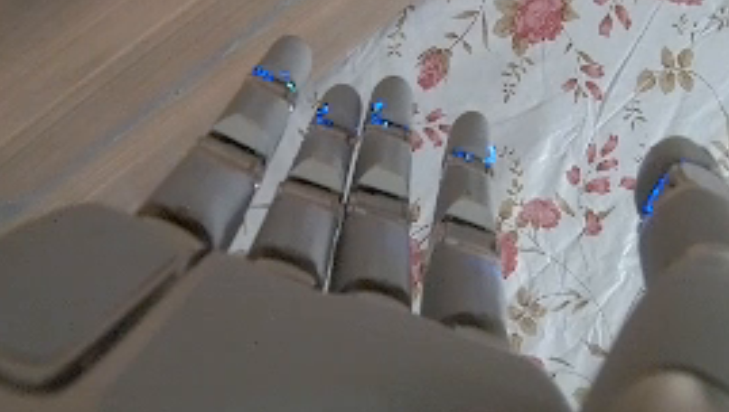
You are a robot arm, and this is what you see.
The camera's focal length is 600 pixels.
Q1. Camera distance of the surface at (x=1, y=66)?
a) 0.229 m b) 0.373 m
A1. a

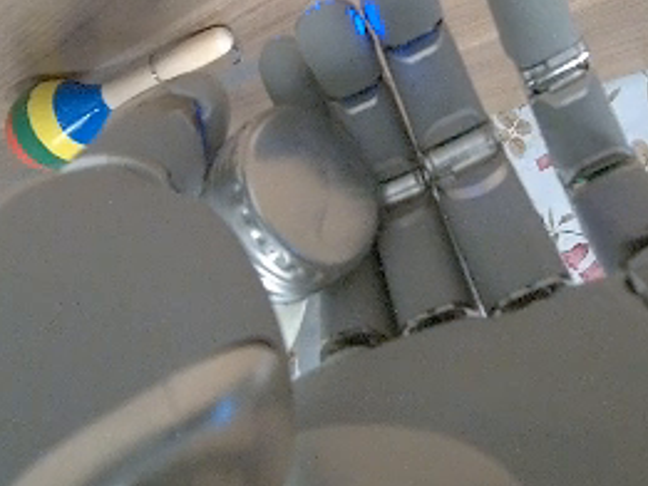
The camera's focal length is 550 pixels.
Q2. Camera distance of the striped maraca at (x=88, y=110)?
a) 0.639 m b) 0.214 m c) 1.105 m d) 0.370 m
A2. d

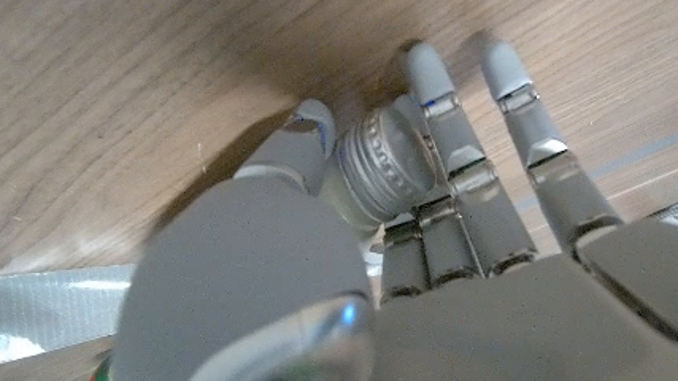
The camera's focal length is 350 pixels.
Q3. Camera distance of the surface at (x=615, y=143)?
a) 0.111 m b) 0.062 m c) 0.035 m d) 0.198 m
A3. d

